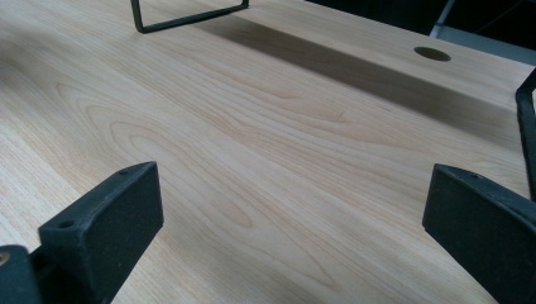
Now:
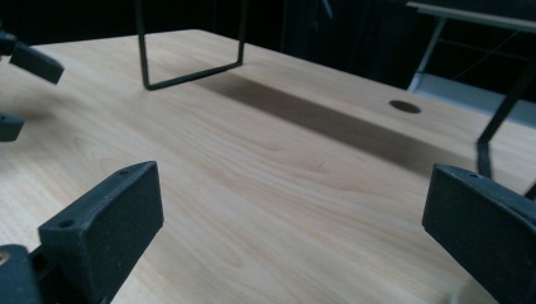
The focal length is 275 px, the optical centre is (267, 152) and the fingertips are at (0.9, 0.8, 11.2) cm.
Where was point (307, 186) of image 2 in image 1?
[325, 139]
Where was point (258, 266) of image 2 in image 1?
[271, 227]
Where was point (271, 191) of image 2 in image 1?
[284, 144]
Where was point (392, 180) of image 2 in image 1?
[421, 134]
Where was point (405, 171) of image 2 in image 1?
[436, 123]
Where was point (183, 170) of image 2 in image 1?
[183, 119]
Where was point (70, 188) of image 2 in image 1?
[50, 137]
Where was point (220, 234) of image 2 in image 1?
[226, 191]
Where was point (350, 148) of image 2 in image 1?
[372, 99]
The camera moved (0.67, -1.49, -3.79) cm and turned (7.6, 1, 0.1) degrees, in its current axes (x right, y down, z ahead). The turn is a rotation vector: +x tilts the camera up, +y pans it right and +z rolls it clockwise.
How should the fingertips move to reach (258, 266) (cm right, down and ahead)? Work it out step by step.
Match in image 1: (271, 227)
Lens distortion: small
Corrected for the turn = (271, 227) rotated by (-7.6, -1, -0.1) degrees = (266, 268)
Disparity in x = 266 - 258 = 8 px, too small to triangulate
Estimated depth ≈ 20.4 cm
Right of the camera = (x - centre x) · depth / focal length = (258 - 267) · 20.4 / 275 = -0.7 cm
Down from the camera = (y - centre y) · depth / focal length = (266 - 152) · 20.4 / 275 = 8.5 cm
From the fingertips = (right, down, depth) - fingertips = (-0.7, 8.5, 20.4) - (0.9, 0.8, 11.2) = (-1.6, 7.7, 9.2) cm
Would closing now pinch that exact spot? no
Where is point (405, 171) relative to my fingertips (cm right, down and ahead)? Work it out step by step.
Match in image 1: (436, 123)
Lens distortion: small
Corrected for the turn = (436, 123) rotated by (-7.6, -1, -0.1) degrees = (429, 159)
Disparity in x = 429 - 405 = 24 px
Pixels from centre = 429 - 267 = 162 px
Depth = (focal length · move right - pixels from centre · move ahead) / disparity = (275 · 0.67 - 162 · (-3.79)) / 24 = (184.25 - (-613.98)) / 24 = 798.23 / 24 = 33.3 cm
Right of the camera = (x - centre x) · depth / focal length = (405 - 267) · 33.3 / 275 = 16.7 cm
Down from the camera = (y - centre y) · depth / focal length = (171 - 152) · 33.3 / 275 = 2.3 cm
From the fingertips = (right, down, depth) - fingertips = (16.7, 2.3, 33.3) - (0.9, 0.8, 11.2) = (15.8, 1.5, 22.1) cm
Would closing now pinch that exact spot? no
